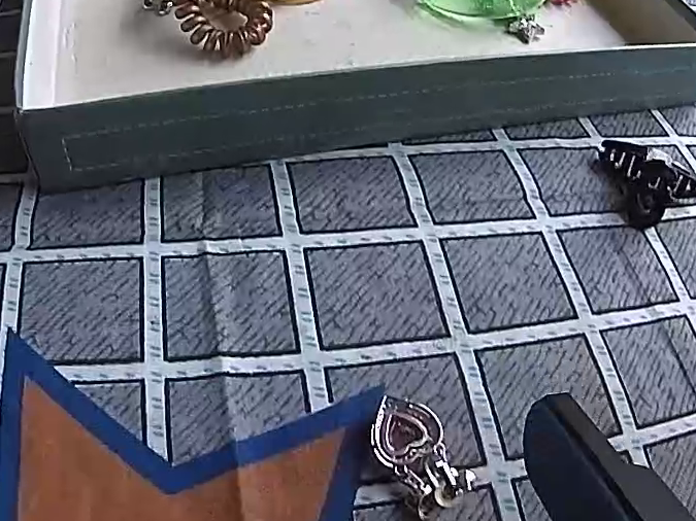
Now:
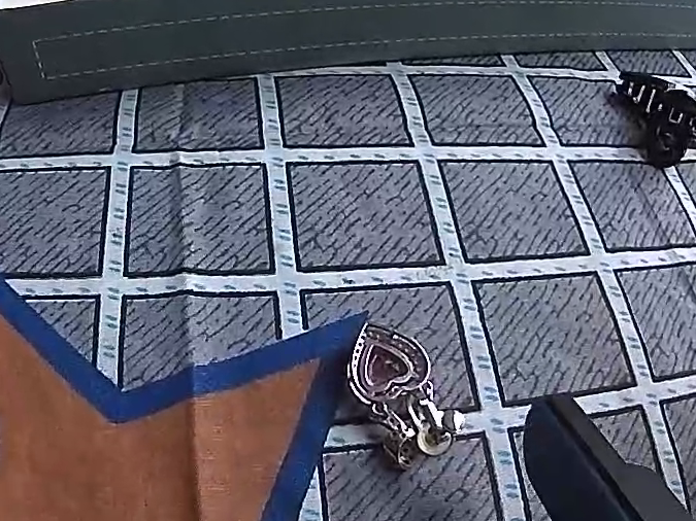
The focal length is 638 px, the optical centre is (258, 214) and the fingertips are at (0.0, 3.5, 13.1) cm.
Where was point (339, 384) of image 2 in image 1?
[364, 450]
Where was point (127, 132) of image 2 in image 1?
[154, 222]
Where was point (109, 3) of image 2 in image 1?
[135, 102]
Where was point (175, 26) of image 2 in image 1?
[196, 121]
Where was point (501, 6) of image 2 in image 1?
[491, 85]
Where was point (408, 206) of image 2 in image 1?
[415, 284]
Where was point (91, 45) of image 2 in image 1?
[117, 140]
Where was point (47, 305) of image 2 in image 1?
[96, 389]
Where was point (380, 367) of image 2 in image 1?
[399, 434]
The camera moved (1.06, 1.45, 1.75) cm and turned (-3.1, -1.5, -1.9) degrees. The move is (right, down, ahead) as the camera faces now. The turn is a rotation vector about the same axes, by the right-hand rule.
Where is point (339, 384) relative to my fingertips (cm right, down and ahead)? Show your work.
Match in image 1: (364, 450)
Lens distortion: too large to triangulate
Estimated depth ≈ 13.6 cm
Right of the camera ≈ 1.8 cm
Down from the camera ≈ 3.8 cm
Offset = (right, down, depth) - fingertips = (1.8, 3.8, 13.6) - (0.0, 3.5, 13.1) = (1.8, 0.3, 0.5) cm
If I closed now, would that point be between the fingertips? yes
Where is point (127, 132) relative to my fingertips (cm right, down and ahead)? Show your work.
Match in image 1: (154, 222)
Lens distortion: small
Corrected for the turn = (154, 222) rotated by (3.1, 1.5, 1.9) degrees = (171, 184)
Parallax in y = 184 - 132 = 52 px
Pixels from centre = 184 - 214 = -30 px
Depth = (focal length * move down - pixels from centre * move ahead) / parallax = (638 * 1.45 - (-30) * 1.75) / 52 = (925.1 - (-52.5)) / 52 = 977.6 / 52 = 18.8 cm
Right of the camera ≈ -4.0 cm
Down from the camera ≈ -2.5 cm
Offset = (right, down, depth) - fingertips = (-4.0, -2.5, 18.8) - (0.0, 3.5, 13.1) = (-4.0, -6.0, 5.7) cm
If I closed now, would that point be between the fingertips? no
